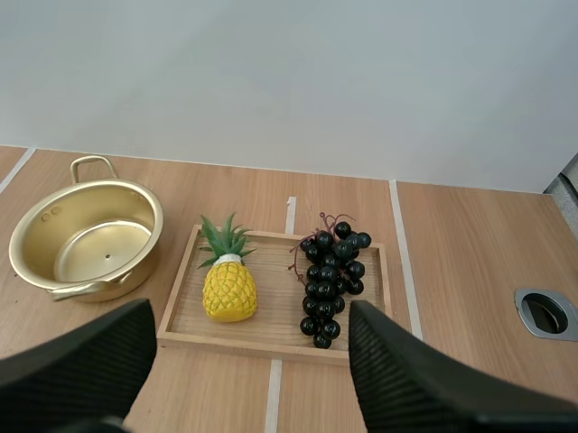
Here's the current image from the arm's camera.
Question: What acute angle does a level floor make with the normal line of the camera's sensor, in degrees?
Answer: 50

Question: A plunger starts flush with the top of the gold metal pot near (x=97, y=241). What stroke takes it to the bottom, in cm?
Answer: 7

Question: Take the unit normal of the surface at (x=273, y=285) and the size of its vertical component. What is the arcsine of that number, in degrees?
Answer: 90

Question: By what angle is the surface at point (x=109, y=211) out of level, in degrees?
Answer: 85

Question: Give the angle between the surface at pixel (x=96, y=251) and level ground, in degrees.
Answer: 5

